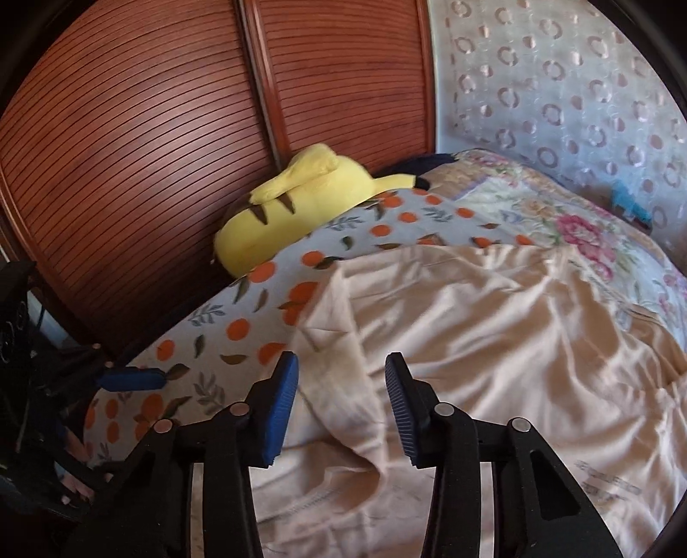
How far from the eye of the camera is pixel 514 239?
21.0cm

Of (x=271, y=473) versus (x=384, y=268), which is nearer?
(x=271, y=473)

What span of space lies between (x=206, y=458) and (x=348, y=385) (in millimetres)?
85

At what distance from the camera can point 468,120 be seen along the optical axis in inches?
54.54

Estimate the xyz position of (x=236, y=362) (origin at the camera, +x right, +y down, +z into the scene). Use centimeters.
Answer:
(-7.1, 4.8, 16.7)

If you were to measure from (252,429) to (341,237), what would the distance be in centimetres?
19.6

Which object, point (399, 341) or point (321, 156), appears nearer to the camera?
point (399, 341)

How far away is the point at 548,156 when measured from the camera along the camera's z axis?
110.6 cm

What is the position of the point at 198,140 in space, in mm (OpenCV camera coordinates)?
(-309, -331, 445)

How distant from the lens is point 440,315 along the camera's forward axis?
0.519 feet

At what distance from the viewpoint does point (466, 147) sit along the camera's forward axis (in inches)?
60.60

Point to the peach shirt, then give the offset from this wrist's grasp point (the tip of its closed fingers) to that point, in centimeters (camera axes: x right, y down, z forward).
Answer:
(493, 335), offset (9.3, -1.0, 1.4)

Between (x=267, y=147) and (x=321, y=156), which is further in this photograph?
(x=267, y=147)

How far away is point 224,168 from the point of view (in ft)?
1.721

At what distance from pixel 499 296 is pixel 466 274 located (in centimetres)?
2.9

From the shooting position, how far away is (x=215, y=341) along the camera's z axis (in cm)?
18.0

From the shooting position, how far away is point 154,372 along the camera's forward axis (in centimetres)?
14.4
